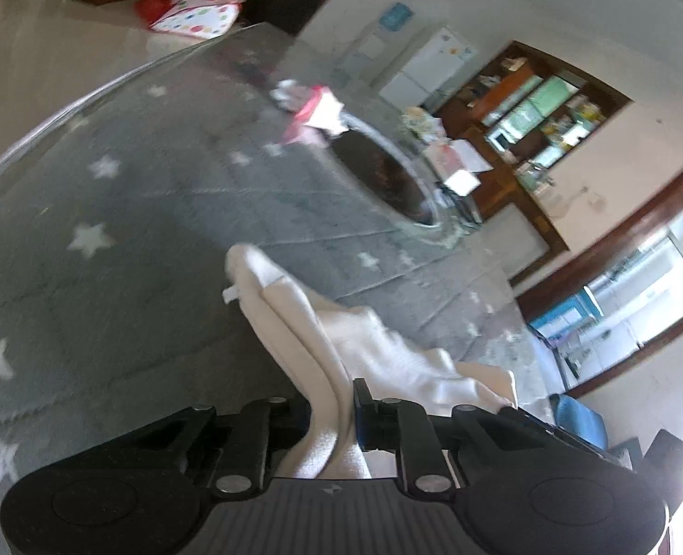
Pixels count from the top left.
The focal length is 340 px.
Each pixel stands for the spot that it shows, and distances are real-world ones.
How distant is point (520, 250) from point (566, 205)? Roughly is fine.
21 in
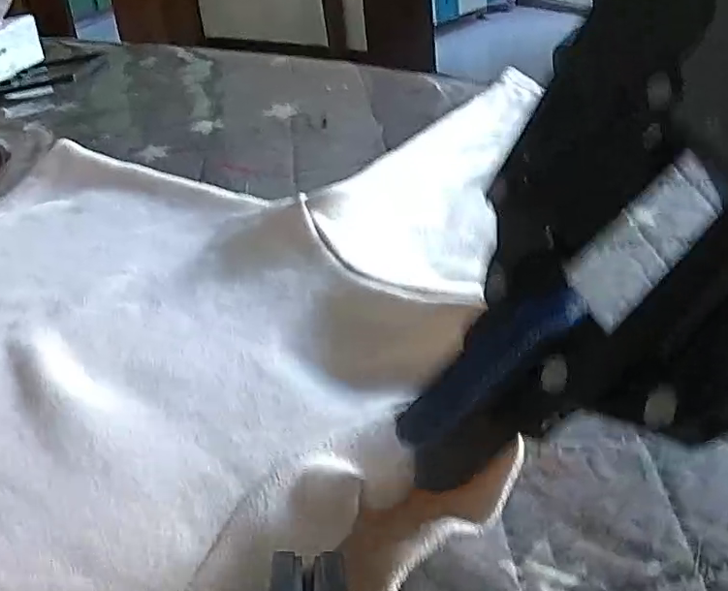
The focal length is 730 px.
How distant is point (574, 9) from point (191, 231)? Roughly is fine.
144 in
